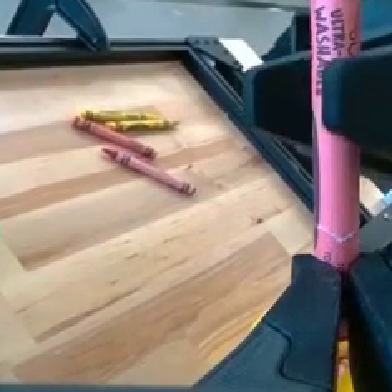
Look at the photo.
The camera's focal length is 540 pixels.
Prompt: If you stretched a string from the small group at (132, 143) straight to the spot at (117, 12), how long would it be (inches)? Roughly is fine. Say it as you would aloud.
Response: Eighty-six inches.

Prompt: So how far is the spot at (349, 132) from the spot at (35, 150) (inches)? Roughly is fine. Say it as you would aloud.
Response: Sixteen inches.

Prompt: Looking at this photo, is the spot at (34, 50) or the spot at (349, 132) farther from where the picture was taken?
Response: The spot at (34, 50).

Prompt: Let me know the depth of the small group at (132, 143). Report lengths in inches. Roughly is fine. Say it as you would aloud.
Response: Twenty inches.

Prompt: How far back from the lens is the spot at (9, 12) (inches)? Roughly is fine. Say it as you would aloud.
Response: Eighty-three inches.

